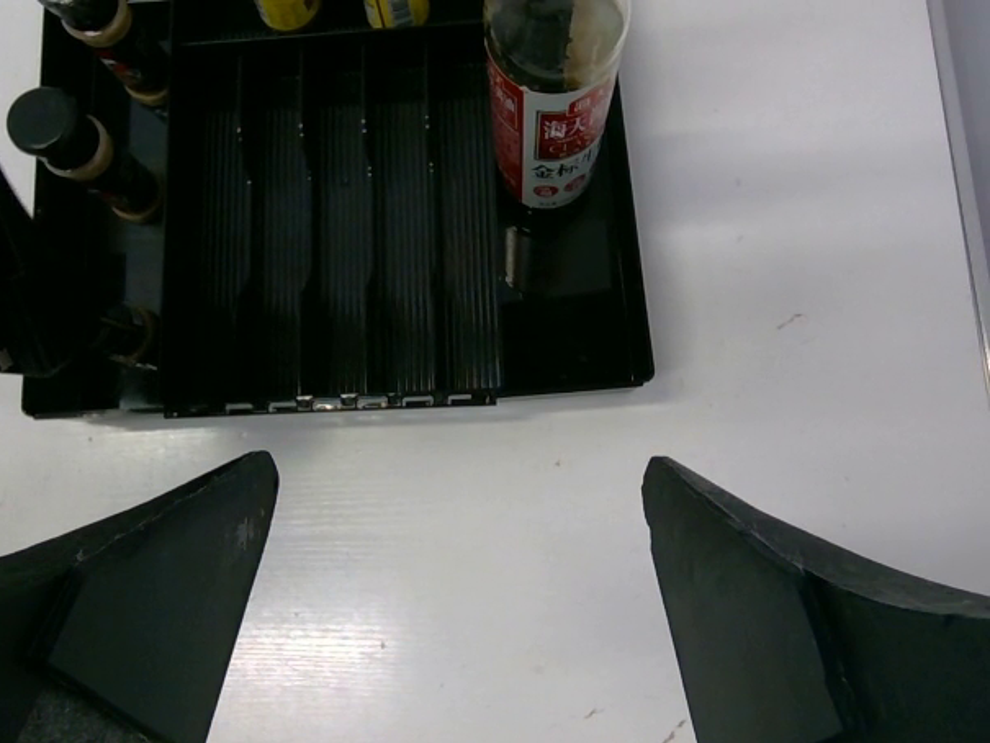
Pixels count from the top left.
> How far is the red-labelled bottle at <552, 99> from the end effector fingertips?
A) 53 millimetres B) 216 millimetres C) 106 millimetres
B)
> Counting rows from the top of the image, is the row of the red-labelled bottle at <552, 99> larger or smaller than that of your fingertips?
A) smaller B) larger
A)
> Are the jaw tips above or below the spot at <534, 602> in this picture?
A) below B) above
B)
